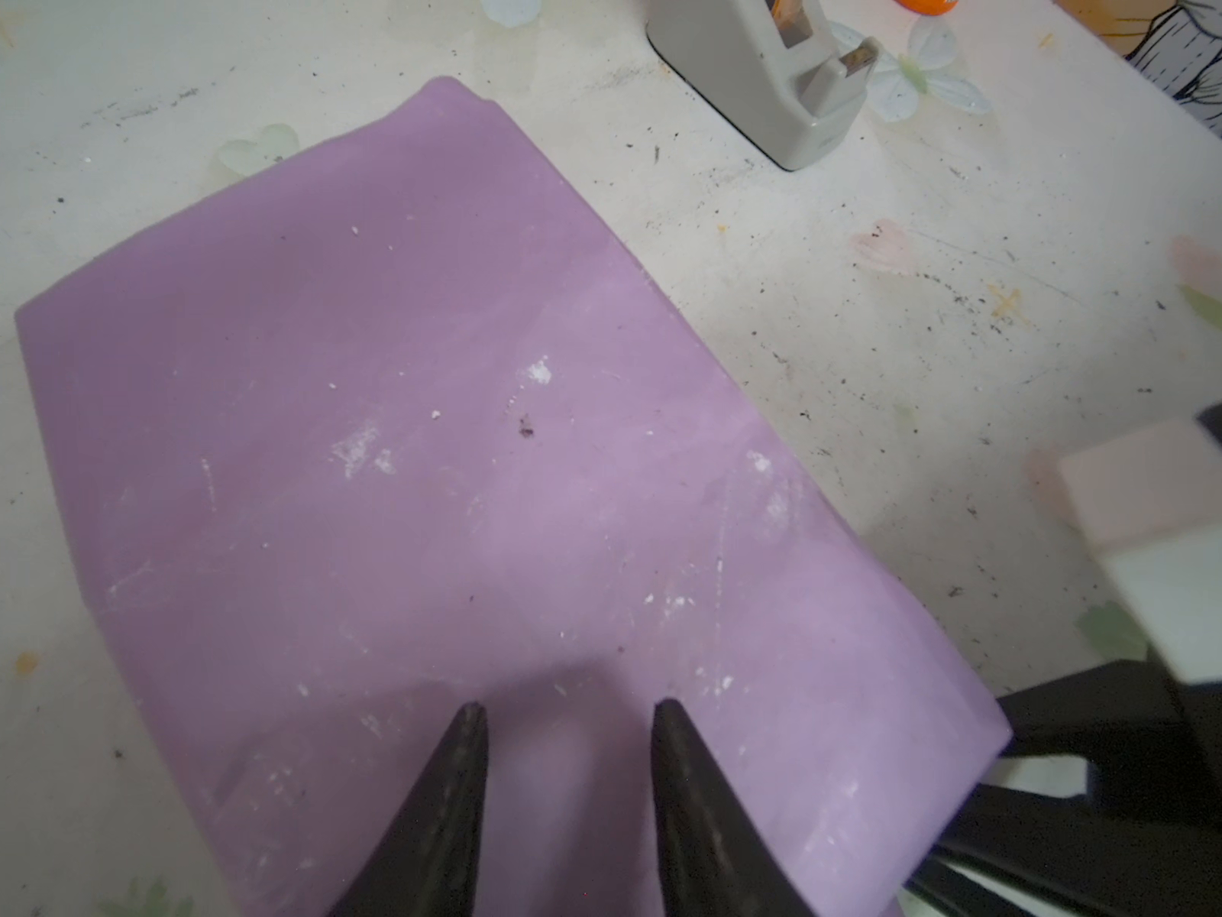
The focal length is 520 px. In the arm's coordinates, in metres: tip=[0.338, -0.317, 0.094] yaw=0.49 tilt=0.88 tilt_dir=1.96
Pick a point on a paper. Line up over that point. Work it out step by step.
Paper: pixel (414, 475)
Where the gripper would land: (567, 737)
Error right in the picture ~ -0.034 m
Error up in the picture ~ 0.047 m
Picture right, in the arm's axes = (cos(yaw), sin(yaw)) = (cos(0.49), sin(0.49)) = (0.882, 0.471)
Picture up, in the arm's axes = (-sin(yaw), cos(yaw)) = (-0.471, 0.882)
Move = error right * picture right + error up * picture up = -0.034 * (0.882, 0.471) + 0.047 * (-0.471, 0.882) = (-0.052, 0.025) m
Target = tip + move = (0.338, -0.317) + (-0.052, 0.025) = (0.286, -0.292) m
Distance to move = sqrt((-0.052)**2 + 0.025**2) = 0.058 m
Lined up before moving (within 0.02 m)? 0.058 >= 0.02, so no
